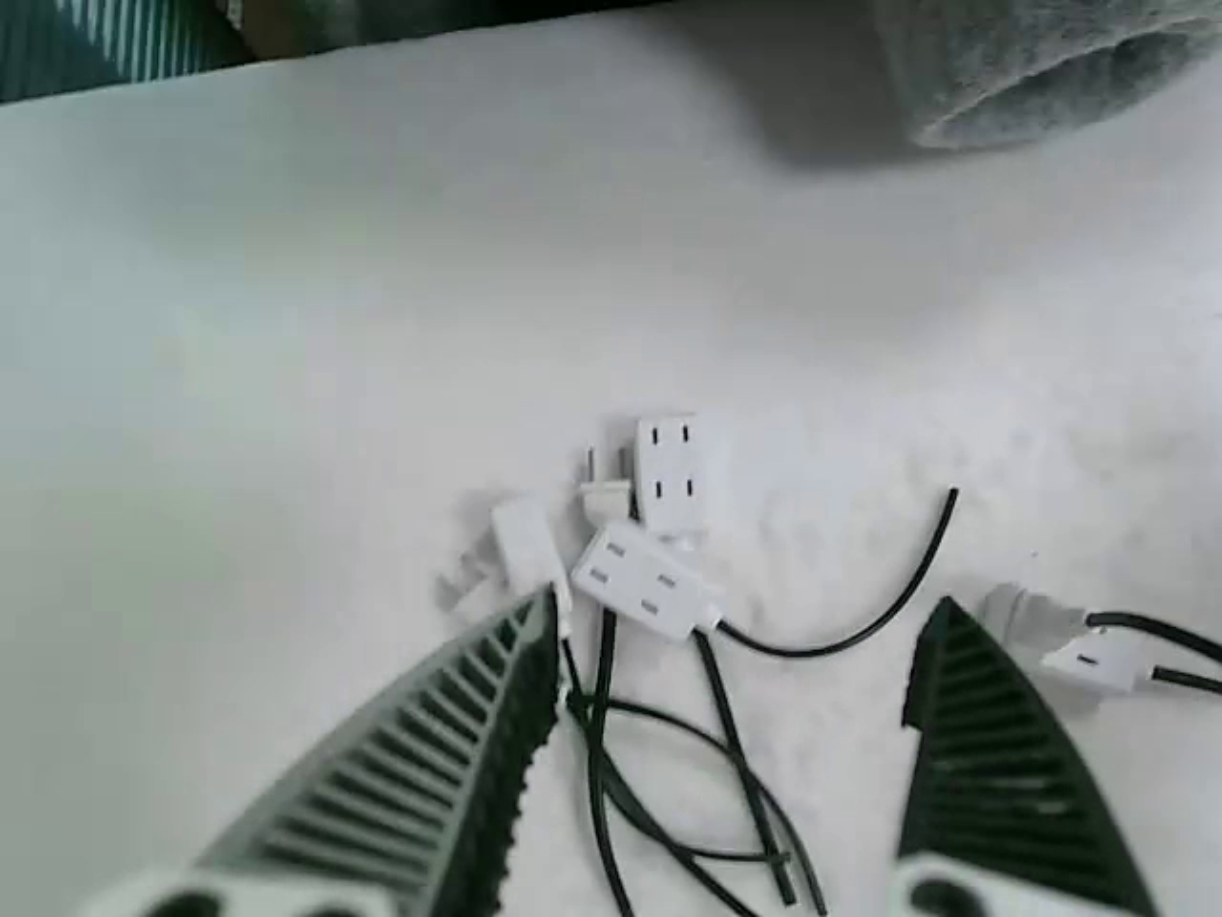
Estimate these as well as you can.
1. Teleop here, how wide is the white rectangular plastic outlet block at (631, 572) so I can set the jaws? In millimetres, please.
28 millimetres.
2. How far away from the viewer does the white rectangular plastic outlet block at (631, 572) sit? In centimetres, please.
30.9 centimetres.
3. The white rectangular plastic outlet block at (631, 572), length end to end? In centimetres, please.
5.5 centimetres.
